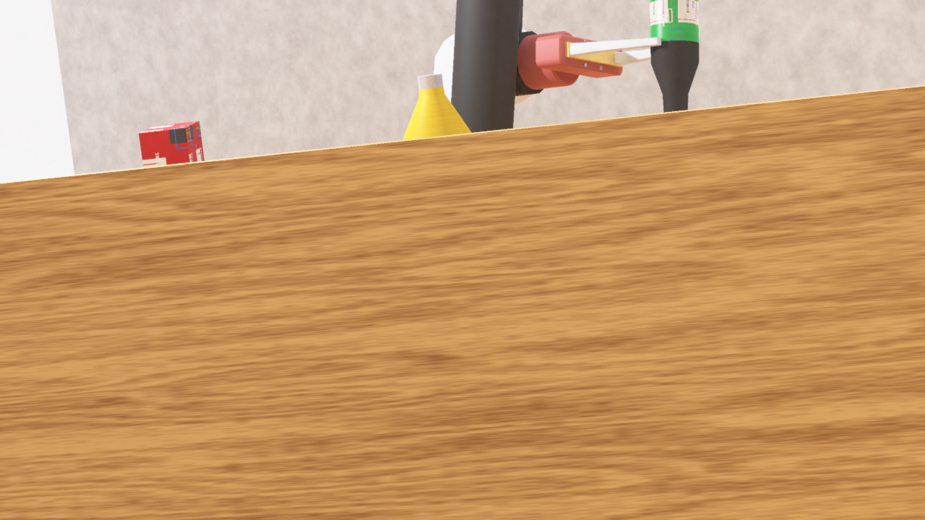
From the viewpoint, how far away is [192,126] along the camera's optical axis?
8.988ft

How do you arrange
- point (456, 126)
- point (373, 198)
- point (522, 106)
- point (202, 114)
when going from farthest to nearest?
point (202, 114)
point (522, 106)
point (456, 126)
point (373, 198)

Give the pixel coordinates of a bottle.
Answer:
[675,49]

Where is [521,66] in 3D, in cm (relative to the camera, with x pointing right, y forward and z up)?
(7.6, 282.7, 24.9)

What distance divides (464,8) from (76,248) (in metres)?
0.817

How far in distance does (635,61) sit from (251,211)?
867 millimetres

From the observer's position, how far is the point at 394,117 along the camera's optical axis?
22.308 ft

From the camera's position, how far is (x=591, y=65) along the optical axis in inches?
110.07

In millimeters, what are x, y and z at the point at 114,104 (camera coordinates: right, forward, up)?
(-1228, 7759, 550)

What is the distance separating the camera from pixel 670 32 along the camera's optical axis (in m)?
2.692

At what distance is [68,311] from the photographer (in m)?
2.145

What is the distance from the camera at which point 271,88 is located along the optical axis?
7.173 meters

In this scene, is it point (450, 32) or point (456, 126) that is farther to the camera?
point (450, 32)

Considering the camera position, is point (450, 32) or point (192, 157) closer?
point (192, 157)

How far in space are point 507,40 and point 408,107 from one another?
13.022 ft

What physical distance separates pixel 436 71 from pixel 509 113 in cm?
12.3

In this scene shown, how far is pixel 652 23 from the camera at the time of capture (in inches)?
106.70

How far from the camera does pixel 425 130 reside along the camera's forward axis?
2660 mm
